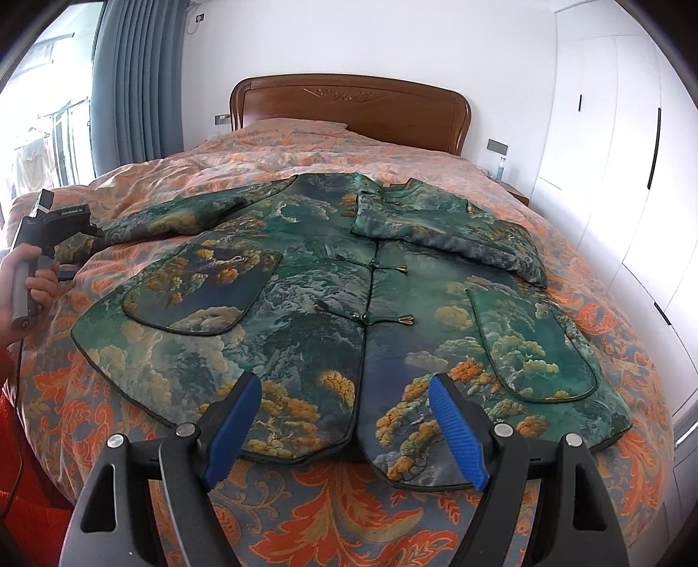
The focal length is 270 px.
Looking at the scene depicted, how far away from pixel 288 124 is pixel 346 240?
1.449 m

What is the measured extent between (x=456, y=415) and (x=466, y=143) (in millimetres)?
2167

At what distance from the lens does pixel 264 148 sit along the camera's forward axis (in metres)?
1.106

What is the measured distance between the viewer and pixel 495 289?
0.926 ft

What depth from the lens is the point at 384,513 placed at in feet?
0.444

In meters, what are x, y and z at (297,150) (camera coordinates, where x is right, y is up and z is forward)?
(-0.199, 0.633, 1.007)

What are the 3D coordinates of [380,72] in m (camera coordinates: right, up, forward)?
(0.253, 1.593, 1.374)

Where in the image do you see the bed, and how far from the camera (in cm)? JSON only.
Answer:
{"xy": [305, 514], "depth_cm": 12.9}

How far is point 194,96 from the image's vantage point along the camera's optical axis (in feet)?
4.941

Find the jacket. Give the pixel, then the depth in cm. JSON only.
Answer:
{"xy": [332, 305], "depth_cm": 23.4}

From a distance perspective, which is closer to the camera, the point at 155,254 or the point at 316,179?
the point at 155,254

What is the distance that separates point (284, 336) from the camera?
0.198 m

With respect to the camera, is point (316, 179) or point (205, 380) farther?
point (316, 179)

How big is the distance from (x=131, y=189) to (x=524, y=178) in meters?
2.507

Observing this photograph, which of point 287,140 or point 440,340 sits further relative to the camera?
point 287,140

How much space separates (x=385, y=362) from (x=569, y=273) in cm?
47.1

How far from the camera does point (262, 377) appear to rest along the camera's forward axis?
0.167 metres

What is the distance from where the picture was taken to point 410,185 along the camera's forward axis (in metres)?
0.575

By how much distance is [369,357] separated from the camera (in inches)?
7.75
